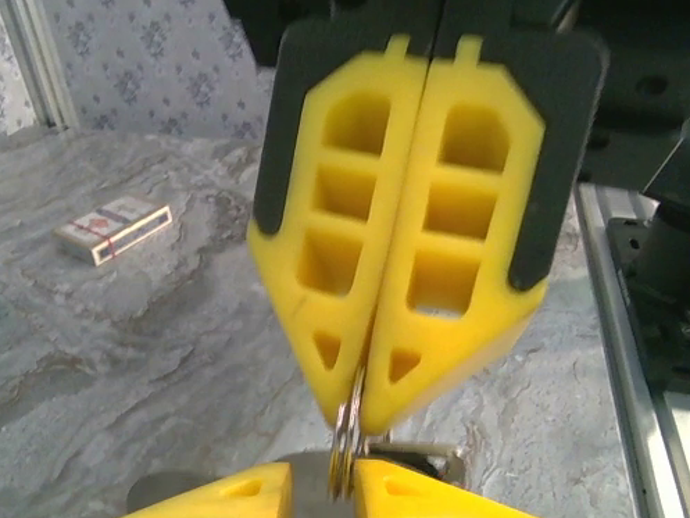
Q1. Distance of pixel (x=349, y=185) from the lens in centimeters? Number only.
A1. 9.5

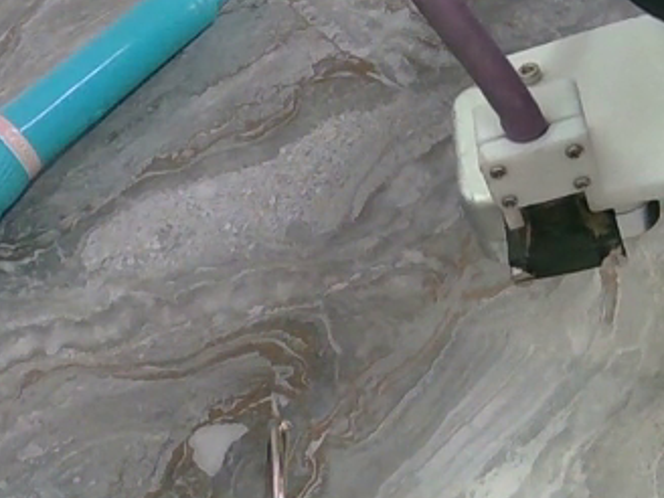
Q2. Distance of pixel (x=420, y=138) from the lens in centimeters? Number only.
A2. 35.1

